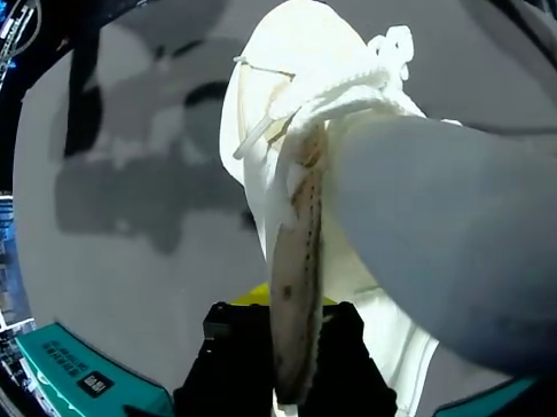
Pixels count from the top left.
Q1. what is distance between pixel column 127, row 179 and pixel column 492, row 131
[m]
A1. Just about 0.410 meters.

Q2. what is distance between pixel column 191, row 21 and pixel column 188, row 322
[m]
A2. Just about 0.366 meters.

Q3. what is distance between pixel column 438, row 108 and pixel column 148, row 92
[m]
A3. Just about 0.321 meters.

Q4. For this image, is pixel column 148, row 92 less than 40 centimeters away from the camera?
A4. yes

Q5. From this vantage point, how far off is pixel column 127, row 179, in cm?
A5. 25.2 centimeters, roughly.

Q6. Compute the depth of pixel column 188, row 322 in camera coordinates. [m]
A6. Maybe 0.245 meters.

